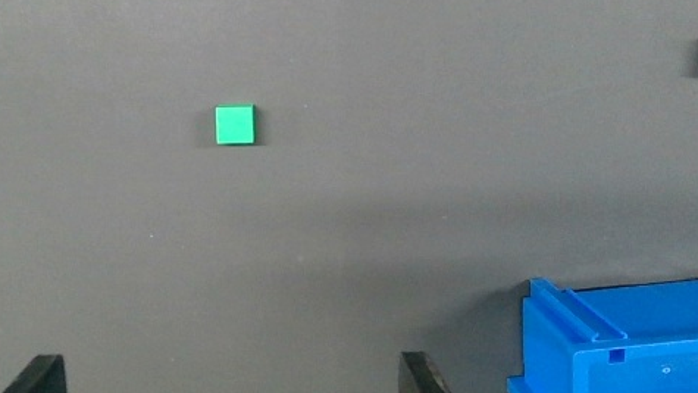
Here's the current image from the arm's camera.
### How wide does the hand have to open to take the green cube near (234, 121)? Reply in plain English.
Probably around 4.0 centimetres.

